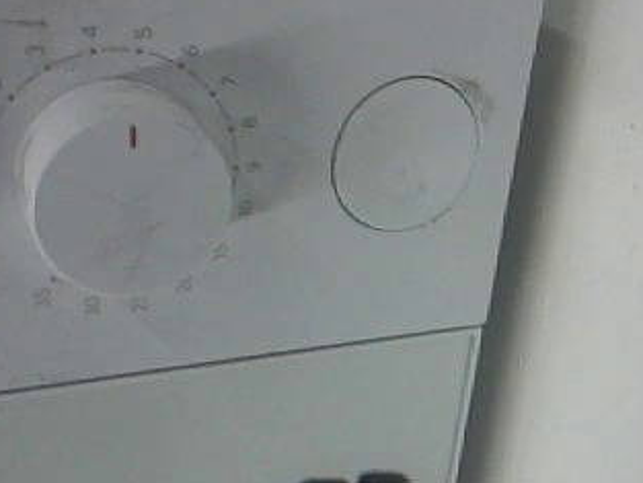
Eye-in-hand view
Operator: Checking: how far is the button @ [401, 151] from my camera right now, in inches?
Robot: 8.7
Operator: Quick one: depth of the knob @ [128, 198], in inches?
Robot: 7.3
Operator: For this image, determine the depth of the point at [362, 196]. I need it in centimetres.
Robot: 22.2
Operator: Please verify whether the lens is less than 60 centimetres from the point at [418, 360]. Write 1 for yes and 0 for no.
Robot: 1
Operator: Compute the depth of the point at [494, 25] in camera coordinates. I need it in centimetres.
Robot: 21.7
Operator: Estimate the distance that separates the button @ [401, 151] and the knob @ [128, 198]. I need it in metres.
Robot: 0.064
